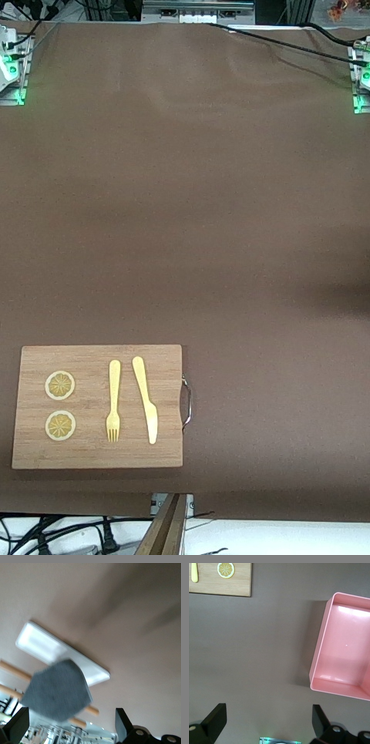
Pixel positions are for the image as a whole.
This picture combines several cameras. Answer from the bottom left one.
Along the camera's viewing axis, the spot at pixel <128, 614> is 23.9cm out.
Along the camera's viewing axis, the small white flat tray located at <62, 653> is 35.5cm out.
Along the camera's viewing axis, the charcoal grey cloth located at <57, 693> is 28.3cm out.
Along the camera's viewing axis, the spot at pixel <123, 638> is 28.1cm out.
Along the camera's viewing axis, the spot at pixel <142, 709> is 52.0cm out.
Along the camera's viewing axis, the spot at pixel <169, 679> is 34.9cm out.
